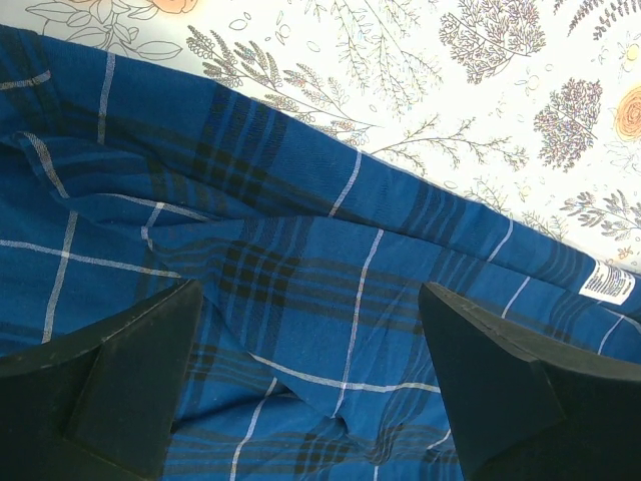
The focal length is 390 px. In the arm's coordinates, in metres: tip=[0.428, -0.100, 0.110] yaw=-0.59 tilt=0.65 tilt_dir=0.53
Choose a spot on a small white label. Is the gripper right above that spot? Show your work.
Small white label: at (610, 284)
Going straight down, the gripper lands at: (268, 238)
Gap right in the picture ≈ 0.272 m
Gap up in the picture ≈ -0.059 m
Picture right, in the arm's axes = (cos(yaw), sin(yaw)) = (cos(-0.59), sin(-0.59)) = (0.831, -0.556)
Picture up, in the arm's axes = (-sin(yaw), cos(yaw)) = (0.556, 0.831)
Move = gap right × picture right + gap up × picture up = 0.272 × (0.831, -0.556) + (-0.059) × (0.556, 0.831) = (0.193, -0.200) m
Target = tip + move = (0.428, -0.100) + (0.193, -0.200) = (0.621, -0.300) m
Length of the move = √(0.193² + (-0.200)²) = 0.278 m
Lined up (within 0.02 m)? 0.278 ≥ 0.02, so no
